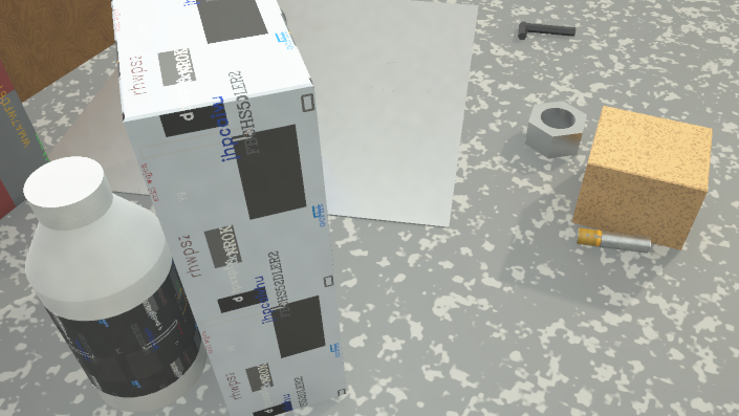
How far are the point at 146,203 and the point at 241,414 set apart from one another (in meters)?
0.185

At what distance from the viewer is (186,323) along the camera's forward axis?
336 millimetres

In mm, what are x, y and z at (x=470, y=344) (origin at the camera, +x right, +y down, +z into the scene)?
(56, 76, 371)

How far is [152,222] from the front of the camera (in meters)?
0.307

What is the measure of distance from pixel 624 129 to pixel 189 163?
296 millimetres

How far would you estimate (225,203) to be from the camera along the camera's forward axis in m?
0.238

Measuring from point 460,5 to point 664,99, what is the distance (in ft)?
0.695

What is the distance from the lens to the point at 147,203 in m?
0.458

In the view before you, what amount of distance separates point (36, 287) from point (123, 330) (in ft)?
0.129

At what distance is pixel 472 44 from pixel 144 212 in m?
0.368

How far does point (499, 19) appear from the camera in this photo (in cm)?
62.0

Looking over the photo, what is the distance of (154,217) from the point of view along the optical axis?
0.314m

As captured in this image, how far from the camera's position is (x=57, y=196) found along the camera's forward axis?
0.270m

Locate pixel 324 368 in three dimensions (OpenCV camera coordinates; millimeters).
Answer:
(-22, 78, 327)

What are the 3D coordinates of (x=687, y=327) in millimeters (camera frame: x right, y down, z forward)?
(180, 68, 373)

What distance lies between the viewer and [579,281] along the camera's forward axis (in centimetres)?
39.9

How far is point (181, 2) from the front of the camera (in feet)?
0.833
